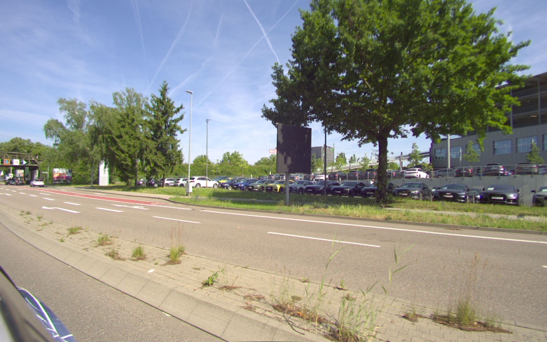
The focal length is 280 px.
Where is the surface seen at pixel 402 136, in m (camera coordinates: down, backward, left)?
(-2.06, -17.94, -8.44)

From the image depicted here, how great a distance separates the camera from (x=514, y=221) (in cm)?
1039

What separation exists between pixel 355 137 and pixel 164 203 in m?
15.4

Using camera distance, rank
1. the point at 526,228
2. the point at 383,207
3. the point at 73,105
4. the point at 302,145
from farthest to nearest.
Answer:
the point at 73,105 → the point at 302,145 → the point at 383,207 → the point at 526,228

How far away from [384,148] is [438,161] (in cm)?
7347

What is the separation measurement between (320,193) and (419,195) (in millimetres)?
7120

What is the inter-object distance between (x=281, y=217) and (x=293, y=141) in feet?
16.6

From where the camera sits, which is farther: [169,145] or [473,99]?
[169,145]

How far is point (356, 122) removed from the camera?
16.6 meters

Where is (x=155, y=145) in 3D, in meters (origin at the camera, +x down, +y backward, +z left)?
(-2.98, -35.35, 14.09)

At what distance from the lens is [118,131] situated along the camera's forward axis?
132ft

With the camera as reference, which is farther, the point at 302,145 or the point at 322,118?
the point at 322,118

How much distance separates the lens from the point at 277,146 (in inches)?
614

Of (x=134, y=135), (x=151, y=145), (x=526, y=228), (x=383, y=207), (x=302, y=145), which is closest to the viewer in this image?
(x=526, y=228)

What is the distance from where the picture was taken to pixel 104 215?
40.7 feet

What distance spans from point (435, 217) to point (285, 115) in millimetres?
10103

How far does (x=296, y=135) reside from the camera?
53.7 feet

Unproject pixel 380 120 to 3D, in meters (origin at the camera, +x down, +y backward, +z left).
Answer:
(-2.91, -17.14, -6.71)

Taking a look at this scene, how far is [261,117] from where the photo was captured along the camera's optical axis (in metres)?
18.1

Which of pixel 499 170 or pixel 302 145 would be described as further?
pixel 499 170

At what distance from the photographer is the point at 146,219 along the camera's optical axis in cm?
1128

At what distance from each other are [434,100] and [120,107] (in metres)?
45.7

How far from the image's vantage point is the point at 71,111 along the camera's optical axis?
196ft
